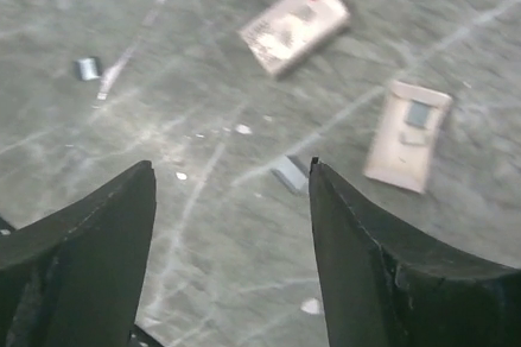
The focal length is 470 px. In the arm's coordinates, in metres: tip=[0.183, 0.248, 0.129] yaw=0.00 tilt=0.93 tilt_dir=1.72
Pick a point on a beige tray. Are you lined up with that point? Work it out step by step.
Beige tray: pixel (400, 155)
Spot straight below the gripper: (281, 154)
Offset right in the image ≈ 0.064 m
Offset up in the image ≈ 0.000 m
Image right, in the arm's axes = (cos(yaw), sin(yaw)) = (cos(0.00), sin(0.00)) = (1.000, 0.000)
Image up, in the arm's axes = (-sin(yaw), cos(yaw)) = (0.000, 1.000)
Move = offset right · image right + offset up · image up = 0.064 · (1.000, 0.000) + 0.000 · (0.000, 1.000) = (0.064, 0.000) m
Goal = tip + move = (0.183, 0.248) + (0.064, 0.000) = (0.247, 0.248) m
Length of the move = √(0.064² + 0.000²) = 0.064 m
Lined up (within 0.02 m)? 0.064 ≥ 0.02, so no
